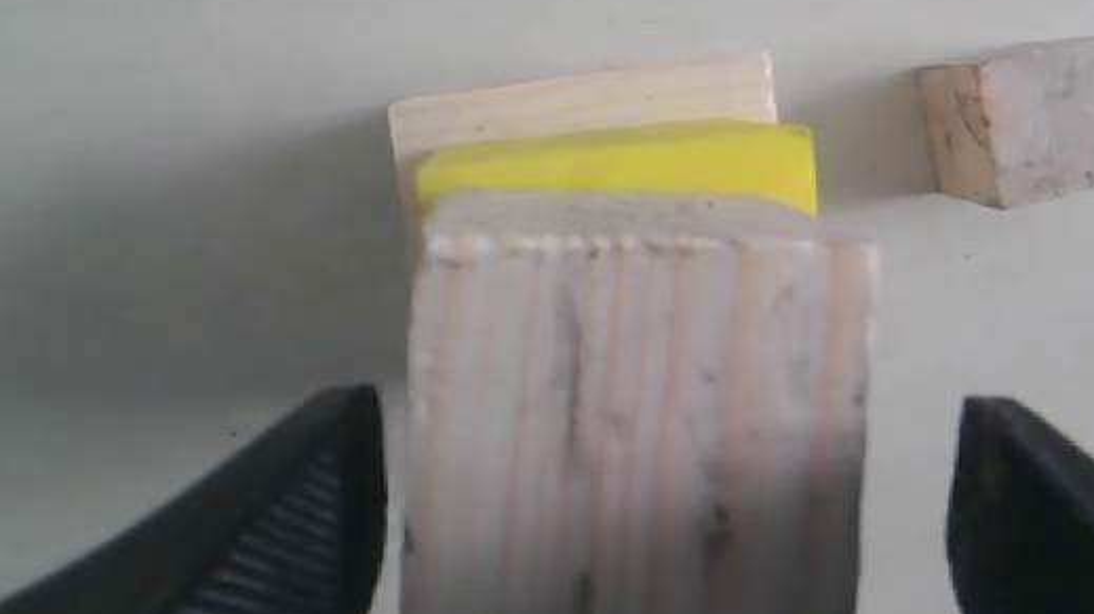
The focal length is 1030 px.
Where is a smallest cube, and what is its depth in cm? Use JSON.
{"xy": [1027, 123], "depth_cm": 26.9}
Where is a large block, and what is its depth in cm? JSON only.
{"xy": [551, 444], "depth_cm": 10.5}
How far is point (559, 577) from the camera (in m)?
0.106
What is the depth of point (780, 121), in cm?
30.0
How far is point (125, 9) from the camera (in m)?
0.269
